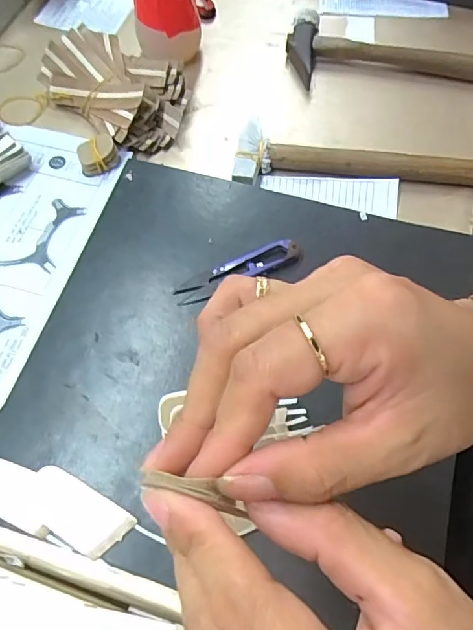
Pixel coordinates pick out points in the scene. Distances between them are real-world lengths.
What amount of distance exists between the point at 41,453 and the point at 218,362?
9.25 inches

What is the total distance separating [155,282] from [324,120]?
0.24m

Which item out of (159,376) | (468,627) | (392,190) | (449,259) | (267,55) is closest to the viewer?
(468,627)

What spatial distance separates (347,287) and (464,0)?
56.8cm

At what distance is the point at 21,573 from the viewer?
12.85 inches

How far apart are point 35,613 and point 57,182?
13.35 inches

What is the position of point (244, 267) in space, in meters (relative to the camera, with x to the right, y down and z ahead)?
(0.006, -0.037, 0.390)

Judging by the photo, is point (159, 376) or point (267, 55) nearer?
point (159, 376)

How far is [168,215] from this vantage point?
41.5cm

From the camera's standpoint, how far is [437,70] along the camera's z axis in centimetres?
50.4

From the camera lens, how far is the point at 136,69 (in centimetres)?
48.5

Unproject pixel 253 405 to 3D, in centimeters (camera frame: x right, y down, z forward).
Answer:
(0.5, 2.5, 14.1)

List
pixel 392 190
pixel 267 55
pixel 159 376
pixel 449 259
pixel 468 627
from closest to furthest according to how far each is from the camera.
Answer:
1. pixel 468 627
2. pixel 159 376
3. pixel 449 259
4. pixel 392 190
5. pixel 267 55

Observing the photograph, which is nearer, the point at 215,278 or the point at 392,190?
the point at 215,278

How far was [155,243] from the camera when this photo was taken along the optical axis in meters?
0.41

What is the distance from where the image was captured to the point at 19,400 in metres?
0.35

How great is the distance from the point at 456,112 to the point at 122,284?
1.231 ft

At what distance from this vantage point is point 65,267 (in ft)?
1.38

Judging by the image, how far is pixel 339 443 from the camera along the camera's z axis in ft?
0.48

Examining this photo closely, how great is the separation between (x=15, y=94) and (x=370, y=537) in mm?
535

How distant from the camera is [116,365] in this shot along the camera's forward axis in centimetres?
36.2

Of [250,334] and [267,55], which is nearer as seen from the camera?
[250,334]

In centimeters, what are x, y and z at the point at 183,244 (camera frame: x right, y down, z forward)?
(-4.3, -5.7, 40.5)
